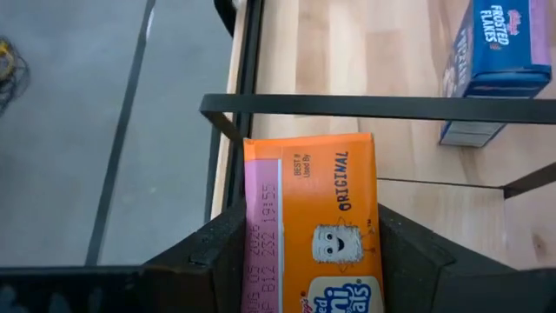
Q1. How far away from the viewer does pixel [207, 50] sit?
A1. 157.7 centimetres or so.

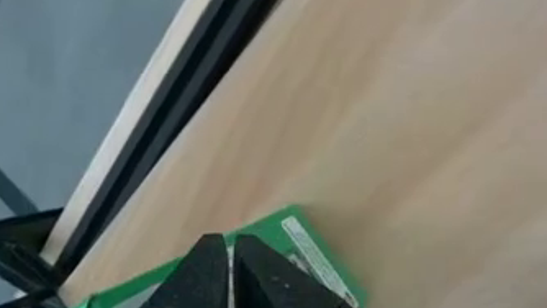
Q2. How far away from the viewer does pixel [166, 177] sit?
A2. 21.8 centimetres or so.

